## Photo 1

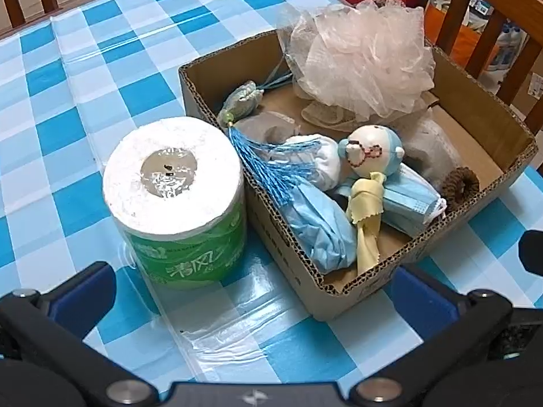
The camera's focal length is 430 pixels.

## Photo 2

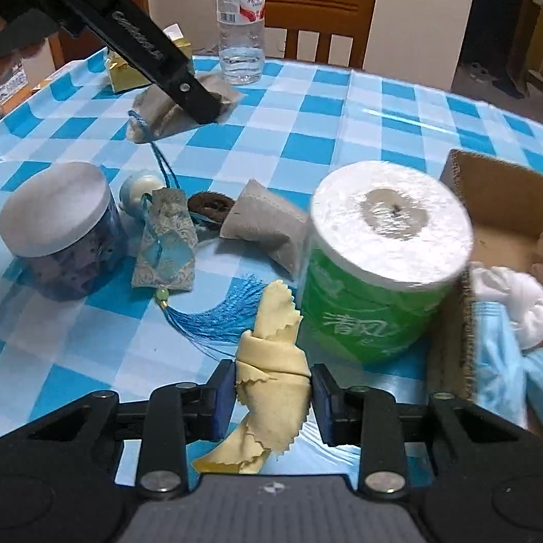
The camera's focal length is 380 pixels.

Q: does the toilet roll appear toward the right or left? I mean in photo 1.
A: left
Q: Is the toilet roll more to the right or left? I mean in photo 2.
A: right
